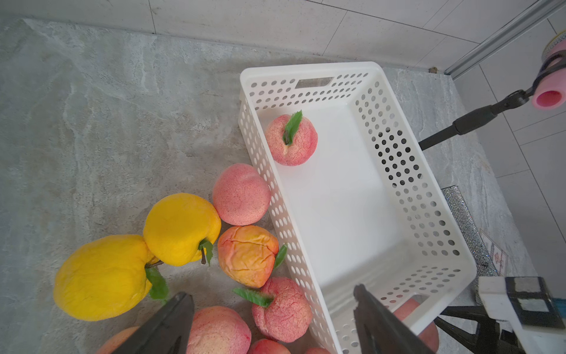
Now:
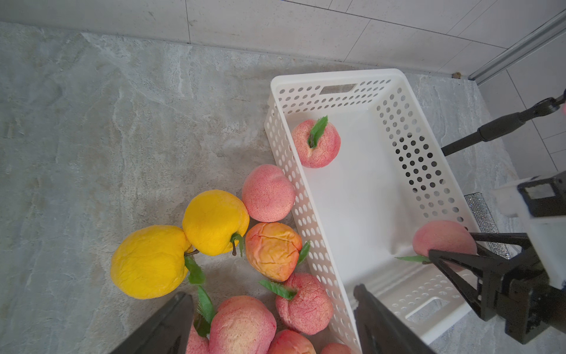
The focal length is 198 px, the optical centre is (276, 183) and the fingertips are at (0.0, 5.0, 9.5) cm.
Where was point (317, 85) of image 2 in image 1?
[292, 78]
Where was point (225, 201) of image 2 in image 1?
[190, 205]
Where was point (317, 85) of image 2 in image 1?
[291, 78]
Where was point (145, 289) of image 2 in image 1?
[96, 309]
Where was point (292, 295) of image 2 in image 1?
[268, 302]
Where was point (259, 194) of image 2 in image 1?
[229, 196]
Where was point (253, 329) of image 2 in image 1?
[223, 344]
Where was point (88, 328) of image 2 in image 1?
out of view
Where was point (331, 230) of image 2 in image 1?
[308, 231]
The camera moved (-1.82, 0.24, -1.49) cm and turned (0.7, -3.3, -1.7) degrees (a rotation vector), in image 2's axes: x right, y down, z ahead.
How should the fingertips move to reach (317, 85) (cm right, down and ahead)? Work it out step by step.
In image 1: (292, 78)
Lens distortion: small
Corrected for the turn = (292, 78) rotated by (-0.7, 3.3, 1.7) degrees = (306, 81)
Parallax in x = 306 - 317 = -11 px
Pixels from centre = 306 - 276 = 30 px
Depth = (focal length × move right - pixels from centre × move ahead) / parallax = (198 × (-1.82) - 30 × (-1.49)) / (-11) = (-360.36 - (-44.7)) / (-11) = -315.66 / (-11) = 28.7 cm
Right of the camera ≈ 6.0 cm
Down from the camera ≈ -13.3 cm
Offset = (right, down, depth) - fingertips = (6.0, -13.3, 28.7) - (0.0, 5.0, 9.5) = (6.0, -18.3, 19.2) cm
Between the fingers? no
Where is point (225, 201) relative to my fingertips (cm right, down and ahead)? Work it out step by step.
In image 1: (190, 205)
Lens distortion: small
Corrected for the turn = (190, 205) rotated by (-0.7, 3.3, 1.7) degrees = (203, 205)
Parallax in x = 203 - 225 = -22 px
Pixels from centre = 203 - 276 = -73 px
Depth = (focal length × move right - pixels from centre × move ahead) / parallax = (198 × (-1.82) - (-73) × (-1.49)) / (-22) = (-360.36 - 108.77) / (-22) = -469.13 / (-22) = 21.3 cm
Right of the camera = (x - centre x) × depth / focal length = (225 - 276) × 21.3 / 198 = -5.5 cm
Down from the camera = (y - centre y) × depth / focal length = (201 - 183) × 21.3 / 198 = 1.9 cm
Offset = (right, down, depth) - fingertips = (-5.5, 1.9, 21.3) - (0.0, 5.0, 9.5) = (-5.5, -3.1, 11.8) cm
Between the fingers? no
